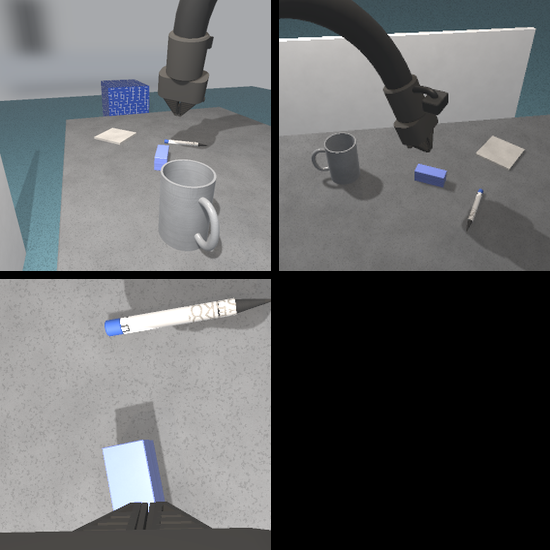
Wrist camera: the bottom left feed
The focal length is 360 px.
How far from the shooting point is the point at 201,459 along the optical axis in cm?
25.9

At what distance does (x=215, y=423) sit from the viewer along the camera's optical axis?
259mm

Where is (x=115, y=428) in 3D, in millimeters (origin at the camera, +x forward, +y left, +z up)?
(278, 15, -11)

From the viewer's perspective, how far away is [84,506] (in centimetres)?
27.9

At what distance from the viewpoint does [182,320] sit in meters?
0.263

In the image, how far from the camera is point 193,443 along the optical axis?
26.2cm

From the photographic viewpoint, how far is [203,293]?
270mm

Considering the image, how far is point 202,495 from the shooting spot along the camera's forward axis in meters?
0.257

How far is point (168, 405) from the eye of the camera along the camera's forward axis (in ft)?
0.883

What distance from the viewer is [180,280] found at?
27.6cm
